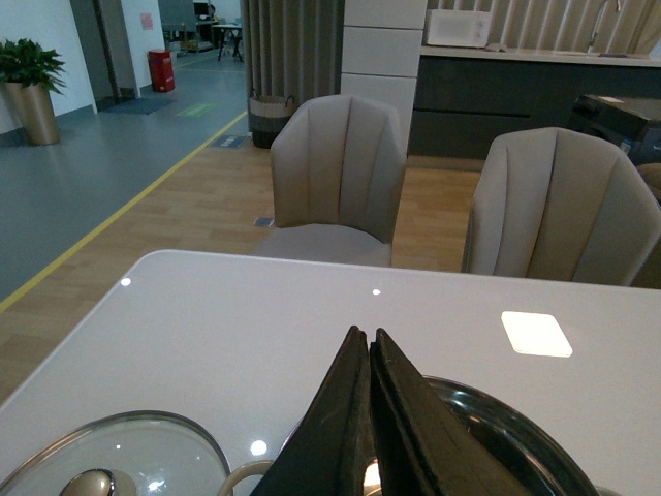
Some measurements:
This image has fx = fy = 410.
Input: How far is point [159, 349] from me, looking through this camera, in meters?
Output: around 0.590 meters
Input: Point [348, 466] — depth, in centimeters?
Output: around 5.9 centimeters
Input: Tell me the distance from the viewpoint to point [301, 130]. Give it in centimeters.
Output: around 134.2 centimeters
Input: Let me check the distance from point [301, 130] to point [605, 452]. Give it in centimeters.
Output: around 115.4 centimeters
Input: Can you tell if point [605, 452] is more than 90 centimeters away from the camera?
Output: no
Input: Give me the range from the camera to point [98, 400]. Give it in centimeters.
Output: around 50.9 centimeters
